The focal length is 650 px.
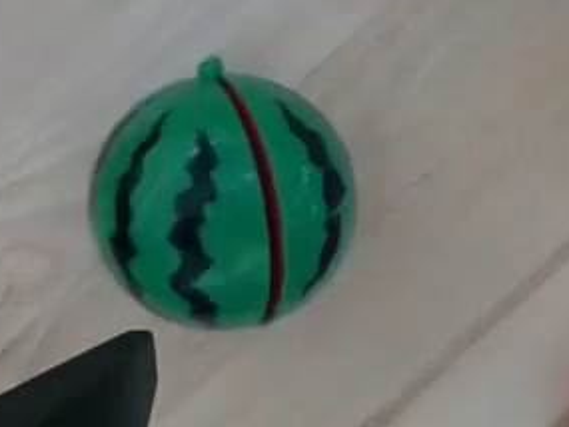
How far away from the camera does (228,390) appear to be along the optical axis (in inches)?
7.81

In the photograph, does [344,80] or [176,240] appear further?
[344,80]

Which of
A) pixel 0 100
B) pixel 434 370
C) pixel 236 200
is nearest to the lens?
pixel 236 200

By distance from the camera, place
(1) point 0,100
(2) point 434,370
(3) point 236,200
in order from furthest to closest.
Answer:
(2) point 434,370 → (1) point 0,100 → (3) point 236,200

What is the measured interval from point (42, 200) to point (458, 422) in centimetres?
14.6

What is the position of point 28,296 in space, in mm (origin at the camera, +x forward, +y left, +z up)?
(190, 73, -24)

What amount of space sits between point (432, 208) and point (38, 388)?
13.8cm

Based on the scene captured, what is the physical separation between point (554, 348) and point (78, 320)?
15.0cm

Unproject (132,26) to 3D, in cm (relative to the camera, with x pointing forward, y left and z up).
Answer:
(18.2, 4.1, 5.0)

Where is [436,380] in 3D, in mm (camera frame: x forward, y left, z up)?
(204, -49, -54)

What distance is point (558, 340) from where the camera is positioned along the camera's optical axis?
206 mm

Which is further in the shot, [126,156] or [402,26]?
[402,26]

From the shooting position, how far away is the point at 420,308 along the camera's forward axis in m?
0.200

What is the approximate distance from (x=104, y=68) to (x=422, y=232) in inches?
4.05

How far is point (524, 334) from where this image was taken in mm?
204

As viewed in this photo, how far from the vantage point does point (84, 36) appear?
0.181 meters

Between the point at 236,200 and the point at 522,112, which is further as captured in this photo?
the point at 522,112

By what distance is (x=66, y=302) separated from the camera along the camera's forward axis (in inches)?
7.50

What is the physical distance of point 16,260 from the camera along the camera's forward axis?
0.188 metres

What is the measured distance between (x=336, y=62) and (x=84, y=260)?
0.092 metres

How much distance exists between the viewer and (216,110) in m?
0.137

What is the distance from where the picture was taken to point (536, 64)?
19.2cm
